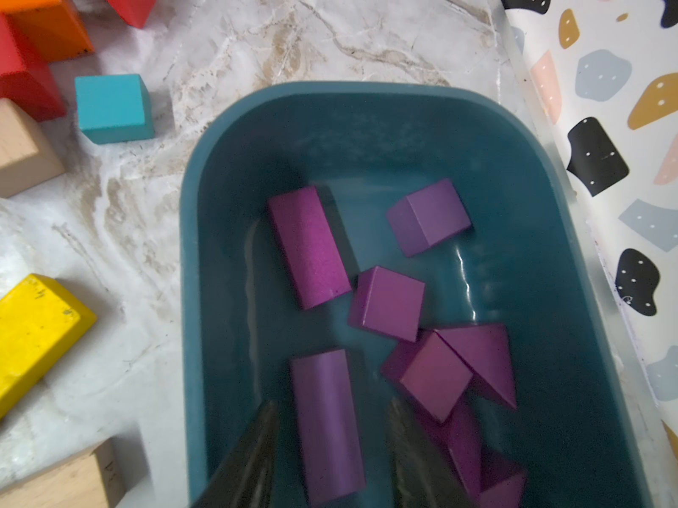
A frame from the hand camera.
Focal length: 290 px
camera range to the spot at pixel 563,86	249 millimeters
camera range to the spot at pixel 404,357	147 millimeters
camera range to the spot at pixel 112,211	146 millimeters
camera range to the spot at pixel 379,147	155 millimeters
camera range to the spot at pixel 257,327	150 millimeters
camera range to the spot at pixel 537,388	147 millimeters
